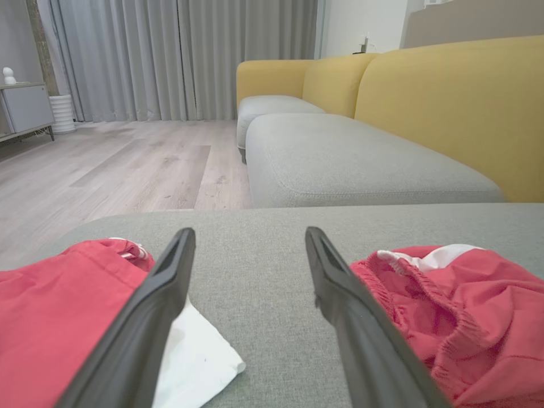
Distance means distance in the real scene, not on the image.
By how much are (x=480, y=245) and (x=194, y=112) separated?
3561 mm

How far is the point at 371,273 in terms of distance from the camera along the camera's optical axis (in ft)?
0.704

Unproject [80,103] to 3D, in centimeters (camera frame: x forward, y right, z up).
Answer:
(319.4, -232.2, 122.5)

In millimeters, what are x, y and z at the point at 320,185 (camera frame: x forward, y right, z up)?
(628, 107, 42)

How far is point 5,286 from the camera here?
0.772 feet

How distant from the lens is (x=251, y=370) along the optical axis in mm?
188

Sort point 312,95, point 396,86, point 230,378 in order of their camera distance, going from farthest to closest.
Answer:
point 312,95 → point 396,86 → point 230,378

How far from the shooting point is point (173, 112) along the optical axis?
11.197 feet

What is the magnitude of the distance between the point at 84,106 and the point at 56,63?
0.511 meters

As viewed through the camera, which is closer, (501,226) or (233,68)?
(501,226)

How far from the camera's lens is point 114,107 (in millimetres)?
3277

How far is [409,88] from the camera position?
1.129 meters

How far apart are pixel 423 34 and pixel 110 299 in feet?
6.167

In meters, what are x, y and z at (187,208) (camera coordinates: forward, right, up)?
(1.242, -0.387, -0.022)

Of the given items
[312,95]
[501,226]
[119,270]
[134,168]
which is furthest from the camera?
[312,95]

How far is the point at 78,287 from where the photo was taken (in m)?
0.209

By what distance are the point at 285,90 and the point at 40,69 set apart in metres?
2.371

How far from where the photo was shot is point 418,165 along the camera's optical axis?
71.7 cm

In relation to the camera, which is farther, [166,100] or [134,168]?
[166,100]

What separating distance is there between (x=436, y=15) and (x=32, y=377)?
1.904 meters

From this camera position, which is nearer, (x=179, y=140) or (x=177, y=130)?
(x=179, y=140)

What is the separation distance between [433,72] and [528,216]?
76.2 cm

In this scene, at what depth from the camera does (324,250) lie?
0.313ft
